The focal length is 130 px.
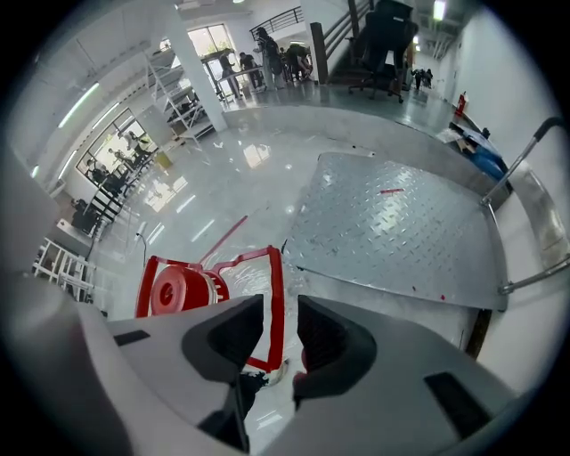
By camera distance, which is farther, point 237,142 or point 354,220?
point 237,142

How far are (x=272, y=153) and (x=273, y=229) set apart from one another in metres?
0.809

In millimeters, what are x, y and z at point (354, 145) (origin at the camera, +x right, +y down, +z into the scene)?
(619, -726, 961)

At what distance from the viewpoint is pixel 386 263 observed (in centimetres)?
34.5

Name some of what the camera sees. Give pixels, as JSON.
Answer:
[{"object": "cap", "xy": [174, 289]}]

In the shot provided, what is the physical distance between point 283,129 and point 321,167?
1156mm

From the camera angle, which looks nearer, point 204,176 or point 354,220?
point 354,220

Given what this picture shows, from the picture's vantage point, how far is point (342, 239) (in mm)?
420

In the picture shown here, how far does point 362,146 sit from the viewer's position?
36.21 inches

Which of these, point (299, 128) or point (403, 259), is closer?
point (403, 259)

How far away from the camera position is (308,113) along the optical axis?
3.290ft

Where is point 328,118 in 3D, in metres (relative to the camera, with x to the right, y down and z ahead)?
(0.393, -0.959, 0.931)

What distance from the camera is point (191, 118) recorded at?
2572mm

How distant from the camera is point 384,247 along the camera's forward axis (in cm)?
36.9

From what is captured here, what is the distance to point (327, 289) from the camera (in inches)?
19.73

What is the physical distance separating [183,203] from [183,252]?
0.556 metres

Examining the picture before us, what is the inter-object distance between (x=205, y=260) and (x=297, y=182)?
759mm

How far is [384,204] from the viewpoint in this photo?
43.9 centimetres
